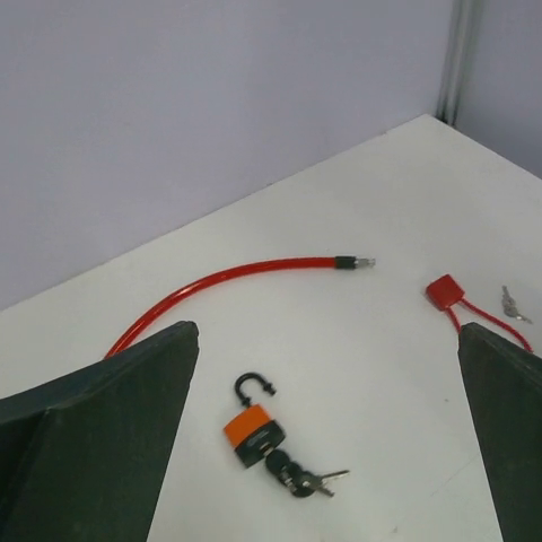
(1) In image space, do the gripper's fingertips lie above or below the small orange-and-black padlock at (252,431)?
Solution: above
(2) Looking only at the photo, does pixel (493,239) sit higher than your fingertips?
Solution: yes
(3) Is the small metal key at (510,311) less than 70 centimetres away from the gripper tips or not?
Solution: yes
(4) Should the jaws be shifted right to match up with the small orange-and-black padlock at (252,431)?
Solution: no
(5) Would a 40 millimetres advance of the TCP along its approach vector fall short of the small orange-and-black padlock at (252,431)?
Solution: yes
